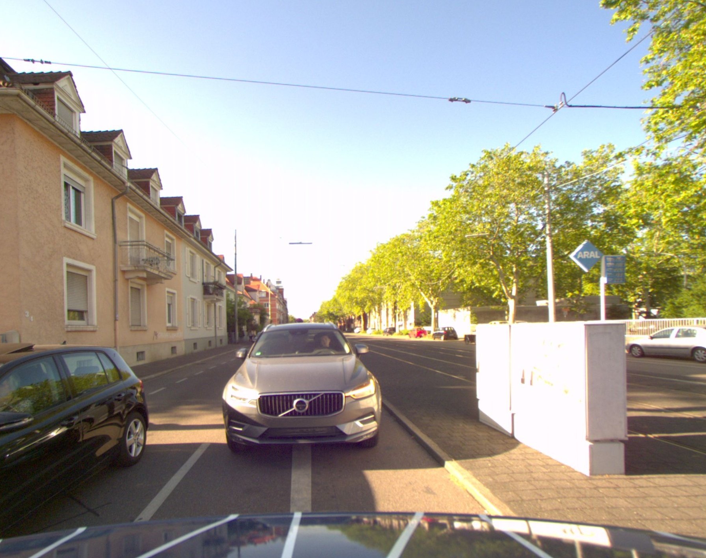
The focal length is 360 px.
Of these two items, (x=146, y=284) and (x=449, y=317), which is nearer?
(x=146, y=284)

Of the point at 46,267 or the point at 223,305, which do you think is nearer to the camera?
the point at 46,267

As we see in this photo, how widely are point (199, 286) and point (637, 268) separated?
49.0 m

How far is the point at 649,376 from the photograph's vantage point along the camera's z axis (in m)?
11.1

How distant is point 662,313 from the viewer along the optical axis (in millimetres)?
28625

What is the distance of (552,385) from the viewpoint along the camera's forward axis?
12.7 ft

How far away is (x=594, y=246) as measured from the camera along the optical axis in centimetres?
2683

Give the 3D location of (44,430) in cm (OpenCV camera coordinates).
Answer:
(-249, 119, 242)

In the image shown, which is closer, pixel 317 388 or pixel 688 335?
pixel 317 388

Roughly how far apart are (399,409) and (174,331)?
16430 millimetres

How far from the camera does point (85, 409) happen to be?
10.0ft

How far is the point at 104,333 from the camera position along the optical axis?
38.8ft

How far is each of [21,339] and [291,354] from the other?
24.1ft

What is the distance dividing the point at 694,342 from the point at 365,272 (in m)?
66.5

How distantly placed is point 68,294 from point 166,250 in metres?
8.76

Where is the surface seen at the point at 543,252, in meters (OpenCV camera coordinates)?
(14.28, -1.74, 30.93)

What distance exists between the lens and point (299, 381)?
4141mm

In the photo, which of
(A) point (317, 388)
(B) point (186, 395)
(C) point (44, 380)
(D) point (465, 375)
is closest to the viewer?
(C) point (44, 380)

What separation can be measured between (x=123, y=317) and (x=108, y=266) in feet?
7.10

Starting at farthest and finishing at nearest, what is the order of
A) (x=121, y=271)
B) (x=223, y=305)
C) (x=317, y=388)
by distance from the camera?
(x=223, y=305)
(x=121, y=271)
(x=317, y=388)

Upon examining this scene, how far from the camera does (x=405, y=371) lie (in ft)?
39.8

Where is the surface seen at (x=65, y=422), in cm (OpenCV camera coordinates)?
(-251, 123, 266)

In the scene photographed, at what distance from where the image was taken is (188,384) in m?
10.4
